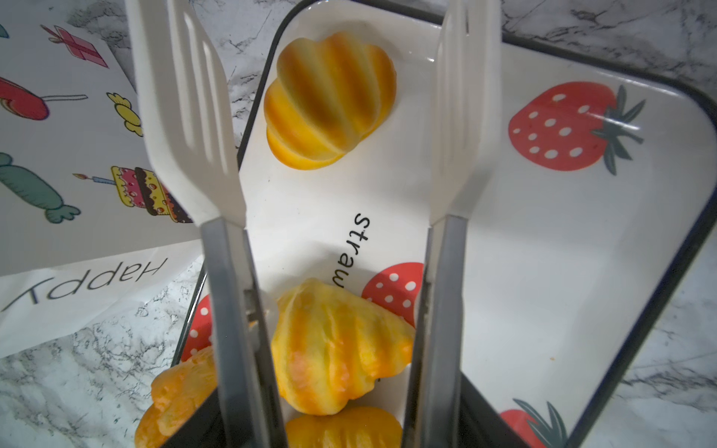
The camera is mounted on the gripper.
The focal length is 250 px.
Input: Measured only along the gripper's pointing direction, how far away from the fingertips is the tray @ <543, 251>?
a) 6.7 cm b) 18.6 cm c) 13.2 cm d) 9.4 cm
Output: a
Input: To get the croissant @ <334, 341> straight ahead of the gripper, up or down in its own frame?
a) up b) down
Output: b
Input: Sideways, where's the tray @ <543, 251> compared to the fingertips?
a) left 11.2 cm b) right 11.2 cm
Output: b
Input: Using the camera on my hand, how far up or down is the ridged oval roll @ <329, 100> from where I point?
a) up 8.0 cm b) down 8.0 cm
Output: a
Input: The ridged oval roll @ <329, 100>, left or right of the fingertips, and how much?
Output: Left 1.7 cm.
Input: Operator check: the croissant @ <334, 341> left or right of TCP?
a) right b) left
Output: b
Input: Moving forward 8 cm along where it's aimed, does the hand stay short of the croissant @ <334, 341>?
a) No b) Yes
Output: a
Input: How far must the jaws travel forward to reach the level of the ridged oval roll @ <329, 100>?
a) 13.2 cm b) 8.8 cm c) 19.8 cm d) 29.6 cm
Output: b
